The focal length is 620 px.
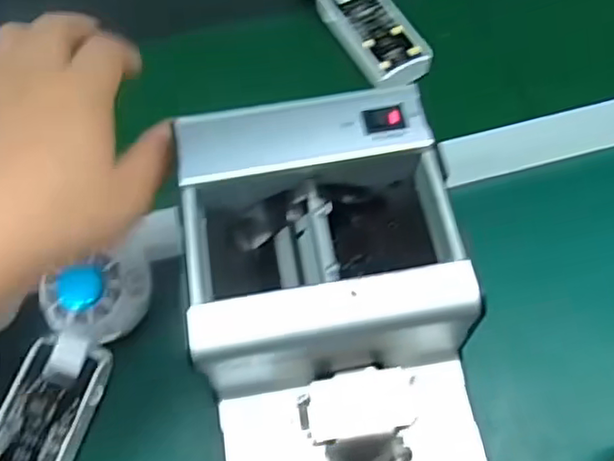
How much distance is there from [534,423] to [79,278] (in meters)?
0.284

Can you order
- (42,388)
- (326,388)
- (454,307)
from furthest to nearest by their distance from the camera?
1. (42,388)
2. (326,388)
3. (454,307)

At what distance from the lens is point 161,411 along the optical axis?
0.380m

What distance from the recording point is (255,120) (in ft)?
1.004

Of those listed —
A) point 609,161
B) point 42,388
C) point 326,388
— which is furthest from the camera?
point 609,161

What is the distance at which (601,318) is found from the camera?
0.410 m

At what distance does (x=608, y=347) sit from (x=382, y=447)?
0.198m

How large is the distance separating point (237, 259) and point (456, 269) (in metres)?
0.143

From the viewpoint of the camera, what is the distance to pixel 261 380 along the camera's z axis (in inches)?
12.23

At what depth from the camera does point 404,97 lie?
305 millimetres

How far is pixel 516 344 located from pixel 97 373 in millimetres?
266

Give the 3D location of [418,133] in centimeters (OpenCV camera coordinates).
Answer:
(5.4, -4.7, 29.5)

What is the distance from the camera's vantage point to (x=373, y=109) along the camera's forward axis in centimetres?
30.3

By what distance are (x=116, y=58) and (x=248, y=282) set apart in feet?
0.472

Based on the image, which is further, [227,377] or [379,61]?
[379,61]

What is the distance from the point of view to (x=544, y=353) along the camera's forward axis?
405 mm

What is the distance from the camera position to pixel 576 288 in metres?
0.423

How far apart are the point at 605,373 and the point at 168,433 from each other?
0.274m

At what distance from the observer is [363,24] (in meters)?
0.503

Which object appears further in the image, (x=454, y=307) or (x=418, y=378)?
(x=418, y=378)

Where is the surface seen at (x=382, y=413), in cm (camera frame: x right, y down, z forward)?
(3.5, 8.3, 28.2)

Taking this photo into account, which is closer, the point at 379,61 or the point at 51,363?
the point at 51,363

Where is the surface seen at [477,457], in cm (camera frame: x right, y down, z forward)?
(8.0, 10.6, 29.2)
